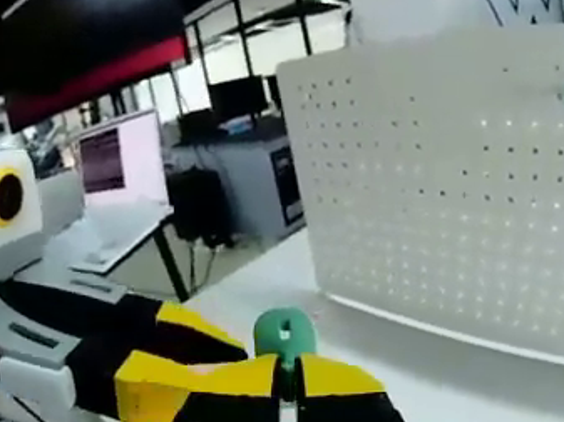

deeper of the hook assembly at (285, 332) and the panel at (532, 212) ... the panel
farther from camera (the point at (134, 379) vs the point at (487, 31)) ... the point at (487, 31)
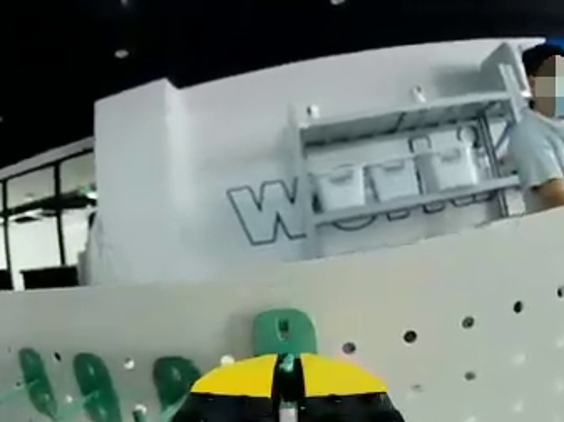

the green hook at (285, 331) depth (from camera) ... 14 centimeters
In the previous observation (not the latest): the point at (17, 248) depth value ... 14 centimeters
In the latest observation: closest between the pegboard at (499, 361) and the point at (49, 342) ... the pegboard at (499, 361)
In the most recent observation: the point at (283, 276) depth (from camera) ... 14 centimeters
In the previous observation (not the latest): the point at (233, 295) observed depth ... 63 centimeters
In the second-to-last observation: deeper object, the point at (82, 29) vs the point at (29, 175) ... the point at (82, 29)
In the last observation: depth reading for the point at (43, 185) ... 356 centimeters
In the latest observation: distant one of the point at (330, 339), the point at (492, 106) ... the point at (492, 106)
